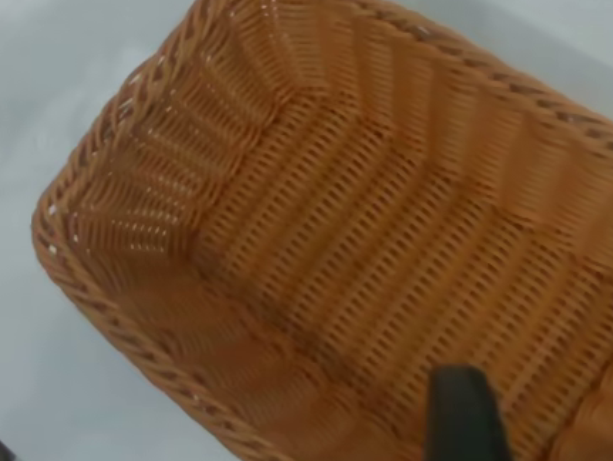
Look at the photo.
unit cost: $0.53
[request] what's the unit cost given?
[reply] $0.53
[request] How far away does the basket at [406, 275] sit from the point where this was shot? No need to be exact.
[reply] The z-distance from the camera to the basket at [406, 275] is 444 mm.
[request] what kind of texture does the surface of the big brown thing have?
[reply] it has a woven, wicker-like texture.
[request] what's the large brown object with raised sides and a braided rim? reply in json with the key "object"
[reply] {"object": "basket"}
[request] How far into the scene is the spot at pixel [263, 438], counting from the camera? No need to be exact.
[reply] The distance from the camera to the spot at pixel [263, 438] is 366 mm.
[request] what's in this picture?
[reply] an empty brown woven basket sits on a pale grey surface, with a blurry dark object poking in at the bottom edge.
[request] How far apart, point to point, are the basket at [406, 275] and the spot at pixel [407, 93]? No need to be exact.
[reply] The basket at [406, 275] and the spot at pixel [407, 93] sit about 93 mm from each other.
